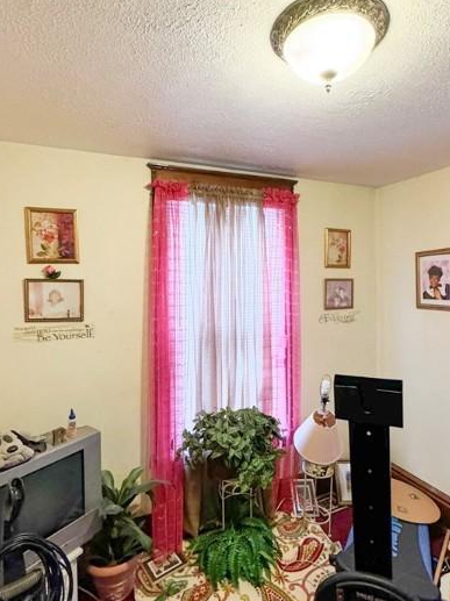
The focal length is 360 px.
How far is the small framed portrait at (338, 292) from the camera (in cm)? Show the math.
Edges: (338, 278), (338, 310)
Actual span: about 26.7 cm
Span in pixels = 310 - 278 = 32 px
Depth = focal length * actual span / span in pixels = 360 * 26.7 / 32 = 300.4 cm
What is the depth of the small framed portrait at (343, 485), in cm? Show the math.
Edges: (342, 461), (344, 505)
Actual span: about 33.4 cm
Span in pixels = sqrt((344 - 342)^2 + (505 - 461)^2) = 44 px
Depth = focal length * actual span / span in pixels = 360 * 33.4 / 44 = 273.3 cm
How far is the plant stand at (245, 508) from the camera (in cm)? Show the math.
Edges: (224, 479), (224, 529)
Actual span: about 32.0 cm
Span in pixels = 529 - 479 = 50 px
Depth = focal length * actual span / span in pixels = 360 * 32.0 / 50 = 230.4 cm
